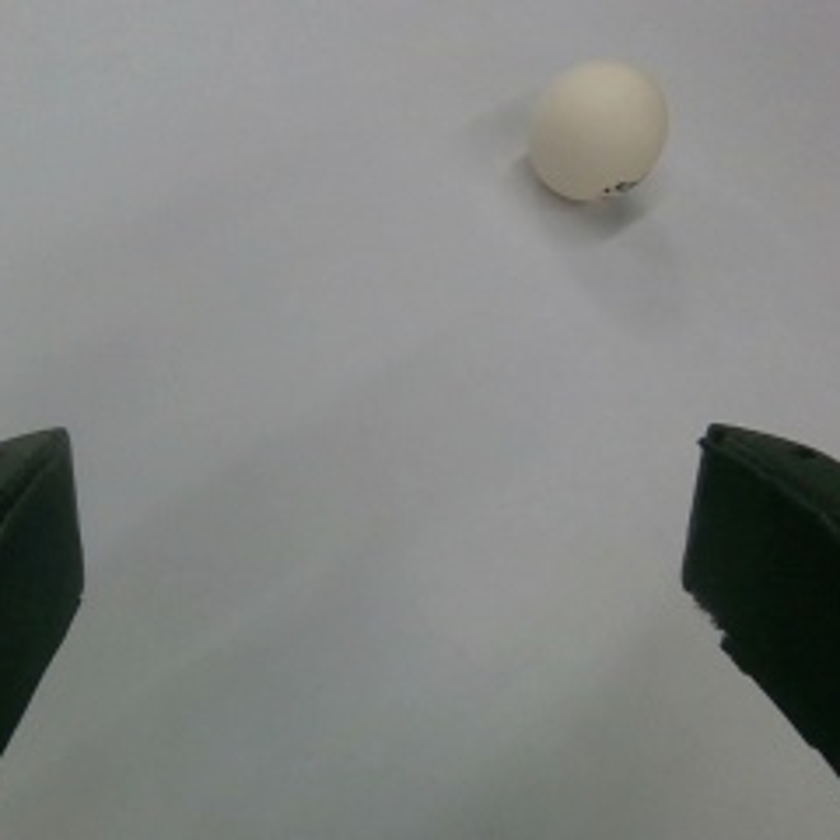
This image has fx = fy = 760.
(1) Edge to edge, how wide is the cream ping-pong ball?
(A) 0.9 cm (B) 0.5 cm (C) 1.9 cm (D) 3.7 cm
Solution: D
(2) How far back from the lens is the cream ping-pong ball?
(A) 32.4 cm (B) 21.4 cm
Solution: B
